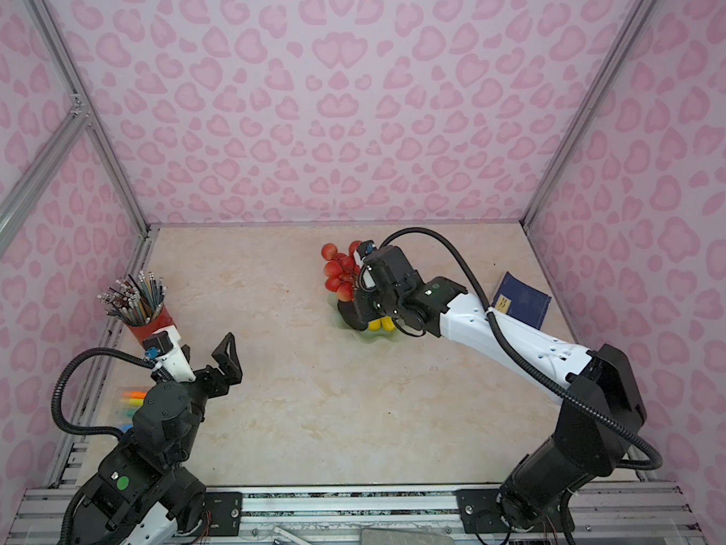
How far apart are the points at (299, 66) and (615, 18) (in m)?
0.666
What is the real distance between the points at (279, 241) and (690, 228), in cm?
92.2
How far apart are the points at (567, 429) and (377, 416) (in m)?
0.456
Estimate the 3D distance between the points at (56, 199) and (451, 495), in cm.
102.6
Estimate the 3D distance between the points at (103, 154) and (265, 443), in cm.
81.2
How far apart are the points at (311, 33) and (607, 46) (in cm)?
64.5
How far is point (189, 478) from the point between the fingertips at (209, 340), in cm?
22.6
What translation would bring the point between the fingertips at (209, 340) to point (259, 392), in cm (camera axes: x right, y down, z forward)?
6.7, 15.1, 17.6
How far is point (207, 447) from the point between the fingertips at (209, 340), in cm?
26.9
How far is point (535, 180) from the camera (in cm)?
115.8
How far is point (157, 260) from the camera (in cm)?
116.8
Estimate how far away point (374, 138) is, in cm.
105.6
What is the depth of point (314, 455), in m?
0.821
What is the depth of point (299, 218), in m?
1.260
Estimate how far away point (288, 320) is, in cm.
101.8
